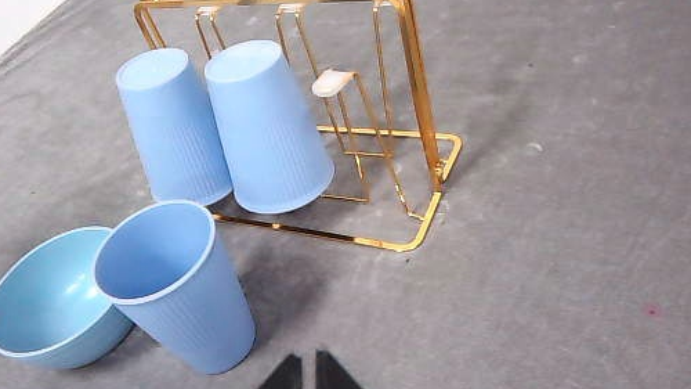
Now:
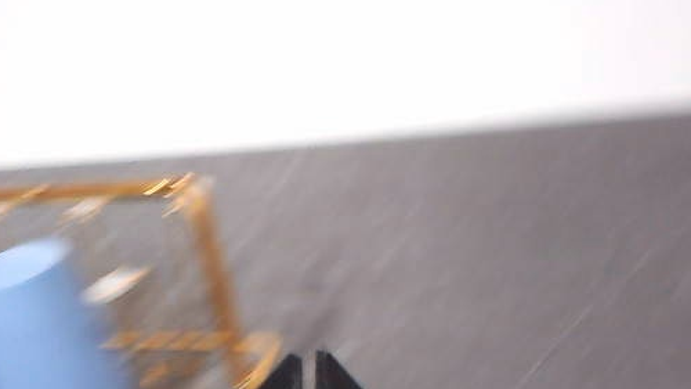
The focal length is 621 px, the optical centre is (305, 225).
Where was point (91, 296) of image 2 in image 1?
[306, 93]
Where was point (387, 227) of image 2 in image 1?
[583, 20]
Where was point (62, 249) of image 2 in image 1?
[279, 50]
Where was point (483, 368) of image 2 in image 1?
[672, 171]
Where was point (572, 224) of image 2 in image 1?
out of view
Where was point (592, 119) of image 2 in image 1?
out of view
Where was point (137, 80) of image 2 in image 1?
out of view
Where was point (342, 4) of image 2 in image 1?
out of view
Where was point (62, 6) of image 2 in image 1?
out of view
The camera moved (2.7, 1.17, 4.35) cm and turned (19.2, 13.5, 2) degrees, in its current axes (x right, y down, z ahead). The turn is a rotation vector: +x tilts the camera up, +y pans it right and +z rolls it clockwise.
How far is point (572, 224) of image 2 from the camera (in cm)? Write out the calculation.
Match in image 1: out of view, so can't triangulate
Depth by eye ≈ 55.5 cm
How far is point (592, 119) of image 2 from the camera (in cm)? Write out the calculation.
Match in image 1: out of view, so can't triangulate
Depth by eye ≈ 72.3 cm
